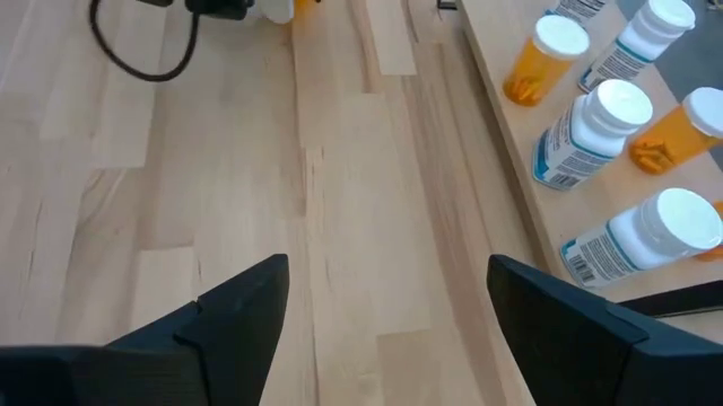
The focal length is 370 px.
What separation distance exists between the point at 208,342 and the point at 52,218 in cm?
32.4

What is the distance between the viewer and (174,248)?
0.971 ft

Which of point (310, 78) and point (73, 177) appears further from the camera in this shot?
point (310, 78)

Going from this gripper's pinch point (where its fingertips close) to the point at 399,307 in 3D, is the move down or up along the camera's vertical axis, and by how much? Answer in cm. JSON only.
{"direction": "down", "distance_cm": 6.6}

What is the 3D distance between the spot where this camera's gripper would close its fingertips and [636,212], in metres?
0.199

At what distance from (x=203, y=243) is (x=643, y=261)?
1.024 ft

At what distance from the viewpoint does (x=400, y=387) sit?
0.272m

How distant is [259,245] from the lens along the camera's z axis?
0.305m

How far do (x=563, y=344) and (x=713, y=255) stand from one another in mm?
325

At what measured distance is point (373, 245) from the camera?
1.043 ft

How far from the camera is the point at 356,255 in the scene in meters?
0.312

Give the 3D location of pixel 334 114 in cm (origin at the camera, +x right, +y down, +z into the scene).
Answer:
(-2.5, -9.1, 37.4)

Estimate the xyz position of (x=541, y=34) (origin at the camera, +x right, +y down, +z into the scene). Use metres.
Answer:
(0.147, -0.136, 0.292)

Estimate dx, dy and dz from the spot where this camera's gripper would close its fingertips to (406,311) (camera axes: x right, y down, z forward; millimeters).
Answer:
(27, 69, 187)

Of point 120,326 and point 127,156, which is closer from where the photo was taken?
point 120,326

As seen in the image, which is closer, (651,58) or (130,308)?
(130,308)

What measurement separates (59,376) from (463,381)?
29.3cm

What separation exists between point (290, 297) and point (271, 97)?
0.668 ft

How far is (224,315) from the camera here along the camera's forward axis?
6.7 centimetres

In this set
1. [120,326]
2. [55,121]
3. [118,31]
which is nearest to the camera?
[120,326]

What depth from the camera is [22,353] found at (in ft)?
0.112

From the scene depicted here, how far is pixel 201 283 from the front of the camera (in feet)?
0.941

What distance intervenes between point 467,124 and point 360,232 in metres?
0.171

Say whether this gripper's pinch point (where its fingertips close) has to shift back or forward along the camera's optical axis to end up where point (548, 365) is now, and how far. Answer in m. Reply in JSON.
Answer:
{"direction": "back", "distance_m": 0.030}

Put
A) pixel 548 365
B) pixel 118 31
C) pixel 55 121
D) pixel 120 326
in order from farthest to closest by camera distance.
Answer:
1. pixel 118 31
2. pixel 55 121
3. pixel 120 326
4. pixel 548 365

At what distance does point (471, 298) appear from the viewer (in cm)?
30.8

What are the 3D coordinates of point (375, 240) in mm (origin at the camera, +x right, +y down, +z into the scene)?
(14, 32, 320)
